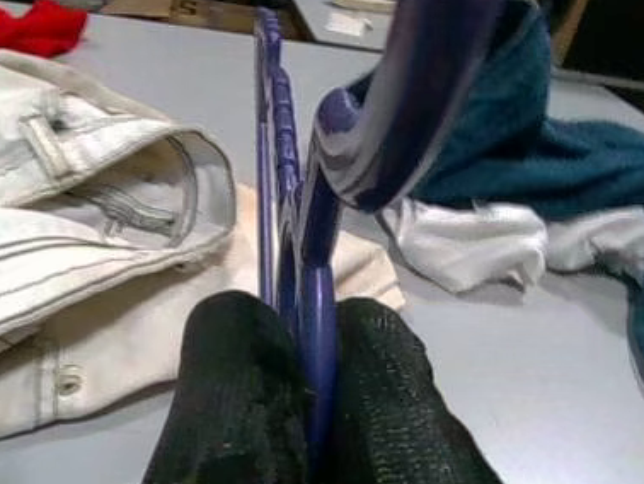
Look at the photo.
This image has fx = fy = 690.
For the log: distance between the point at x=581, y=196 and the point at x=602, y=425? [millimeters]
179 millimeters.

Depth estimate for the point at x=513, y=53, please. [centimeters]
44.8 centimeters.

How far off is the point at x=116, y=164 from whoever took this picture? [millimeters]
346 millimeters.

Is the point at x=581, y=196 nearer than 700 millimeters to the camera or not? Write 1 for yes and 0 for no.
1

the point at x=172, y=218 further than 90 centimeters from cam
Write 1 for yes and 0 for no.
0

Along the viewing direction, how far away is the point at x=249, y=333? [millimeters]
77 millimeters.

